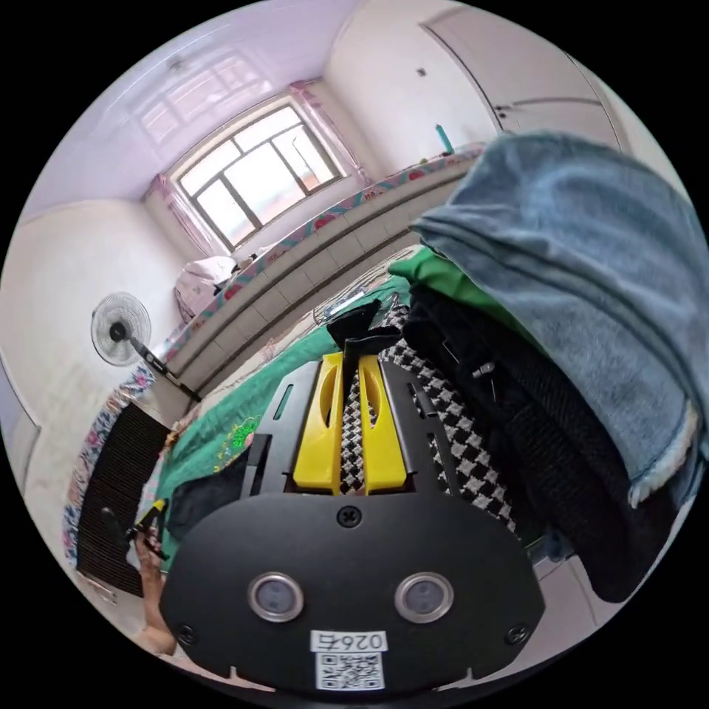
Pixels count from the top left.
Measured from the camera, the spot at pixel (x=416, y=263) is 0.3 m away.
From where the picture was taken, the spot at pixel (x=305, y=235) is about 1.4 m away.
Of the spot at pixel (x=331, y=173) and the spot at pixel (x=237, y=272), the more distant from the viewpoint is the spot at pixel (x=331, y=173).
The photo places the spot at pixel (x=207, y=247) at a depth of 2.7 m.
